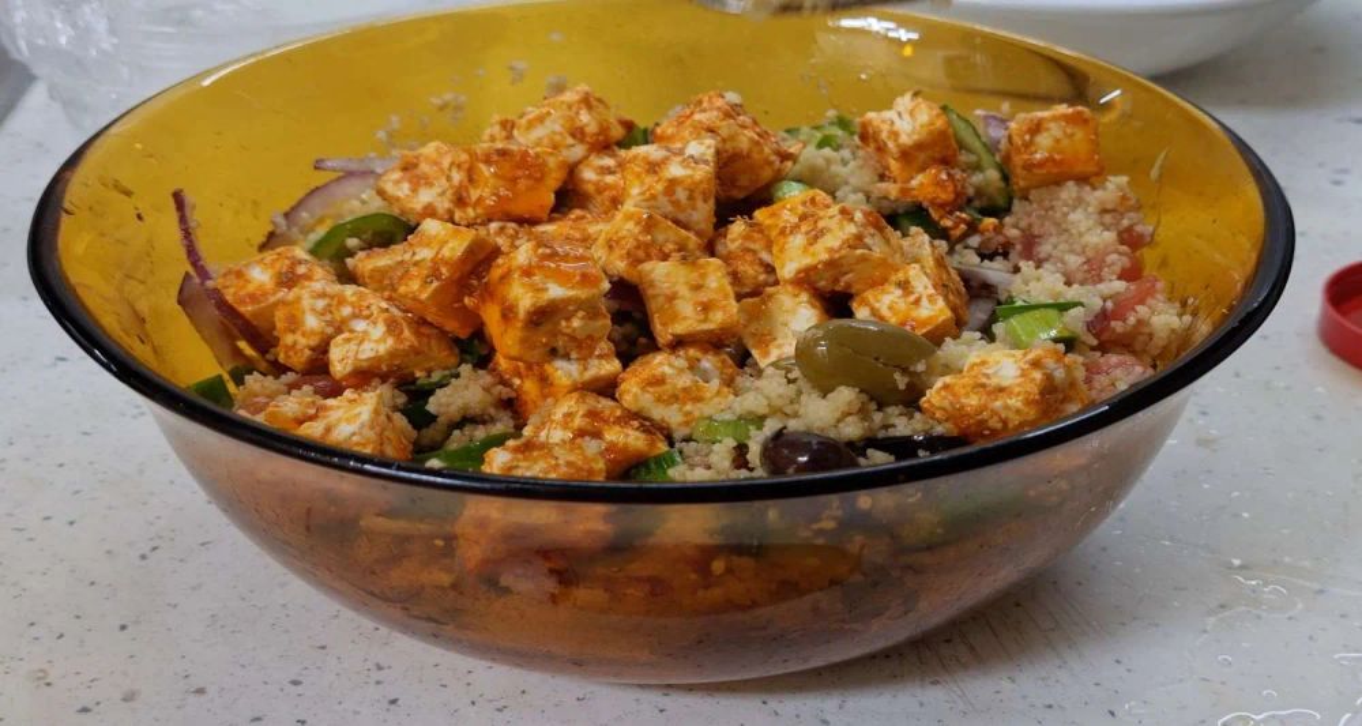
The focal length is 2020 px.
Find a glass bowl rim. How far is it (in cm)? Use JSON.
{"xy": [752, 486], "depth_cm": 30.6}
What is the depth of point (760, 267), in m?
0.417
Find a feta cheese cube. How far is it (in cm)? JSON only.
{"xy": [356, 335], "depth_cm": 40.1}
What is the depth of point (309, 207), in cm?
47.0
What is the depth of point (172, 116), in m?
0.434
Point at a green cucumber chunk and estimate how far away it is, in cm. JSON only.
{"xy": [984, 164], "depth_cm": 45.5}
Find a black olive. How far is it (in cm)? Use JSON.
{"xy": [913, 444], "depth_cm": 36.1}
